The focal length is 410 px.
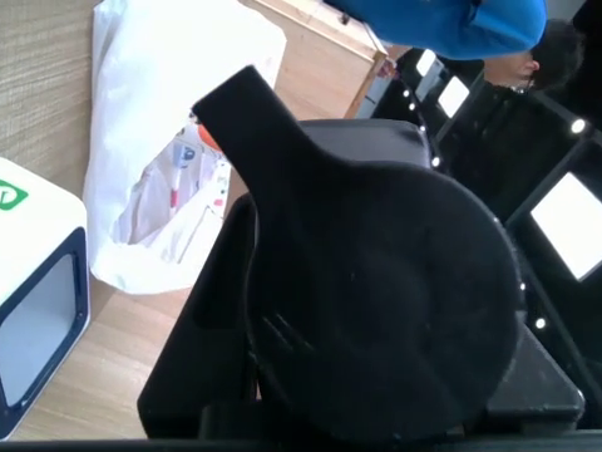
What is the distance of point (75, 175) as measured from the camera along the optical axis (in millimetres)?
323

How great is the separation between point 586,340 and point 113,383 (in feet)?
10.832

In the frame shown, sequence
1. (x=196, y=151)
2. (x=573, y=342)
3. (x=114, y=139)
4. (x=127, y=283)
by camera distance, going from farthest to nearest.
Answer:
(x=573, y=342), (x=196, y=151), (x=127, y=283), (x=114, y=139)

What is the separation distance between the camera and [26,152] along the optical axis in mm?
244

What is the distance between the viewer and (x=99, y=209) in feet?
0.928

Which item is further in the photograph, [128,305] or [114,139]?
[128,305]

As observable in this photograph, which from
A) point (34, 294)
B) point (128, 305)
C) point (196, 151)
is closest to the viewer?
point (34, 294)

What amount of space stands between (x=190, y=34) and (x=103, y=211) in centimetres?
13.4

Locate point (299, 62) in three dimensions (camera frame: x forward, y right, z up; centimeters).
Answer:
(74.3, -0.4, 29.8)

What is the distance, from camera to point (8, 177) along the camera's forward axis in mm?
202

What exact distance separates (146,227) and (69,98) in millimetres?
267

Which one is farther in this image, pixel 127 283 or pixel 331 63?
pixel 331 63

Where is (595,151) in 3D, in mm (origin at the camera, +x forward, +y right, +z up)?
(3094, 2192, 557)

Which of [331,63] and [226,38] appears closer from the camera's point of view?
[226,38]

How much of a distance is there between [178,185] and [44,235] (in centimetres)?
33.0

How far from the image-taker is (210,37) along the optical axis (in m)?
0.271

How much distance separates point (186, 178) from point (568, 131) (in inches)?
144.09

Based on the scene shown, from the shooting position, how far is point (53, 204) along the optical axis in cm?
20.6

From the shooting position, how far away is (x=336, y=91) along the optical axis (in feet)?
2.516

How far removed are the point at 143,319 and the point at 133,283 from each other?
34.6 cm

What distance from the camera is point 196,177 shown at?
52.6cm

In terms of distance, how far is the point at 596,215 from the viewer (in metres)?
2.880

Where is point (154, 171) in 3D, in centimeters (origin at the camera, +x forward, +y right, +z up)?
(50.0, -18.0, 6.7)
